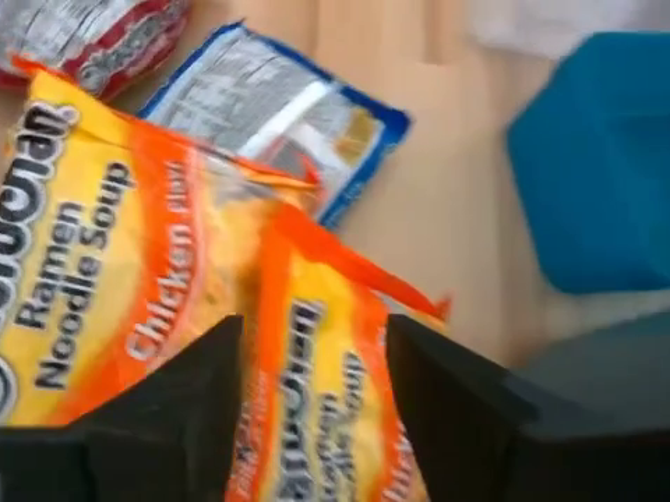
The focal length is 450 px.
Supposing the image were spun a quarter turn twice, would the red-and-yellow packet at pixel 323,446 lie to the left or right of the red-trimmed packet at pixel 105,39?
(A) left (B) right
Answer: (A)
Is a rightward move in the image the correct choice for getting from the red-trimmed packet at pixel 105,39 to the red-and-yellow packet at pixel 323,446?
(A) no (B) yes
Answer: (B)
